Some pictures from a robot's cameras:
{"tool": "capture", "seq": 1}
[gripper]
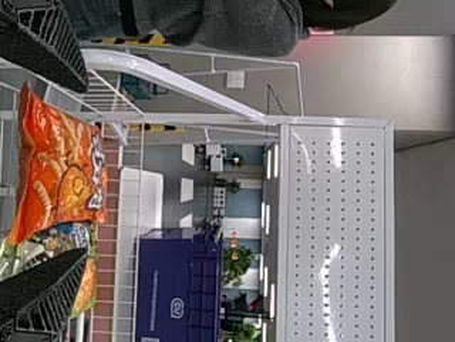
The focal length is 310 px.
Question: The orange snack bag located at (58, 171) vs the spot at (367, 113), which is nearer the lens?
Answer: the orange snack bag located at (58, 171)

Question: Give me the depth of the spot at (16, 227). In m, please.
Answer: 0.30 m

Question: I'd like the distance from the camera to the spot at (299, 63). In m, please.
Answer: 2.26 m

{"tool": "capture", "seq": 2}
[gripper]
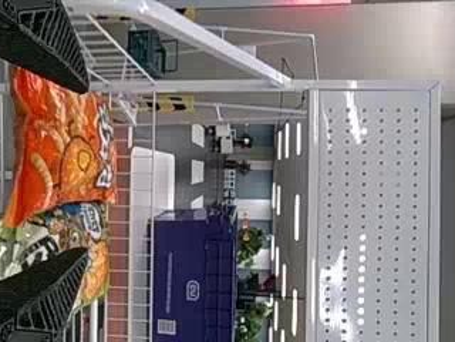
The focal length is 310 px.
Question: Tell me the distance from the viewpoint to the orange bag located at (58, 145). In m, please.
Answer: 0.29 m

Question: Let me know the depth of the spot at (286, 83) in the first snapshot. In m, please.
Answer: 2.21 m

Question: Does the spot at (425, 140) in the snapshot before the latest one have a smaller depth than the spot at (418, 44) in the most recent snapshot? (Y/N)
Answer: N

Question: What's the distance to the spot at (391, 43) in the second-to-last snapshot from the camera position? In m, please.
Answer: 2.23 m

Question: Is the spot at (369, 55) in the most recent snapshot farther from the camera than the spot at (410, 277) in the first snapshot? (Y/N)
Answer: N

